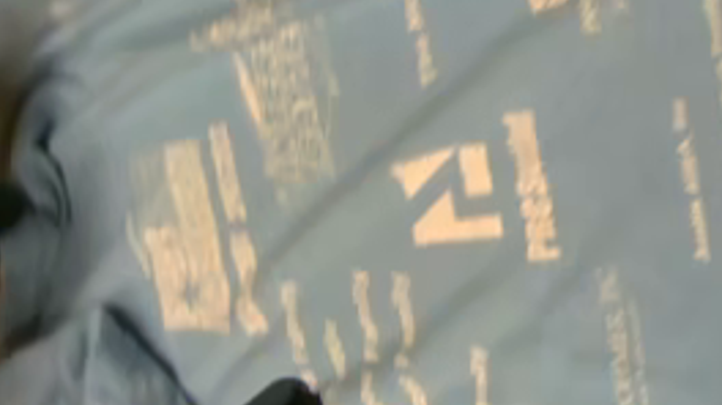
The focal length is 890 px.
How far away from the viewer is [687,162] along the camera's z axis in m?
0.290

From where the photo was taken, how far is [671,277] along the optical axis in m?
0.301

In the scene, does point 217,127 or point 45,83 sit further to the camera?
point 45,83

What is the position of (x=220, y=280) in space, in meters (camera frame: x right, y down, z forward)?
(-0.063, 0.035, 0.445)

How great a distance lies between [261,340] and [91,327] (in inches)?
4.73

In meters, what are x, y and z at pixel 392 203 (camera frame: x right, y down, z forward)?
(0.014, 0.000, 0.372)

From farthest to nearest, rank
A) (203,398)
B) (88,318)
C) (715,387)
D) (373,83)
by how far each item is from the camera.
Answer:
1. (88,318)
2. (203,398)
3. (373,83)
4. (715,387)

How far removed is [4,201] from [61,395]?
4.76 inches

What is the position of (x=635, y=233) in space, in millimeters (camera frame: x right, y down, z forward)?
(98, 12, 307)

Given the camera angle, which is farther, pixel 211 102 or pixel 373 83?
pixel 211 102

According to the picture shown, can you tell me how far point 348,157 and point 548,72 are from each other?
10.2 cm

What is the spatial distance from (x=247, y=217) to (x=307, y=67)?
8.0 cm

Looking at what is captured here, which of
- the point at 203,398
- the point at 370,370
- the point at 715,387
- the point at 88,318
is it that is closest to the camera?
the point at 715,387

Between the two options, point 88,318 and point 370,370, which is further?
point 88,318

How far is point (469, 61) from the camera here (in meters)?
0.337

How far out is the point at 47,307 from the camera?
0.533 metres

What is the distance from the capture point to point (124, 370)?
0.494 metres

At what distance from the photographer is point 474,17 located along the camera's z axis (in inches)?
13.06

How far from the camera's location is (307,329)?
0.414 meters

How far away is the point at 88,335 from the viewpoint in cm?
51.1

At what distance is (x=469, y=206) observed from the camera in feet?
1.145

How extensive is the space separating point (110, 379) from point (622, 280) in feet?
0.965

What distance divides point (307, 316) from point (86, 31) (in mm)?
190
